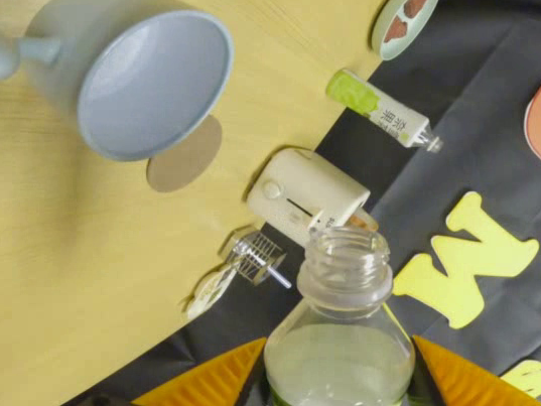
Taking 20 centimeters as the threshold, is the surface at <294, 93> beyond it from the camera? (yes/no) yes
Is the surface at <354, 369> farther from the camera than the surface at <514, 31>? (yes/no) no
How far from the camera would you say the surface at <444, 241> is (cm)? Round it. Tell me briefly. Roughly 66 centimeters from the viewpoint.
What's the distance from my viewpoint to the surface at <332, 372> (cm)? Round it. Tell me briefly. That's 10 centimeters.
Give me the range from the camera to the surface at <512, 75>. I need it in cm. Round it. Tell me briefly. About 52 centimeters.
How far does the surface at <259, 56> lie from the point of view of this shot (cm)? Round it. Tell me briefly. That's 31 centimeters.
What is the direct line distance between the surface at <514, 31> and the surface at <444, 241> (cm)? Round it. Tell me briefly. Around 62 centimeters.
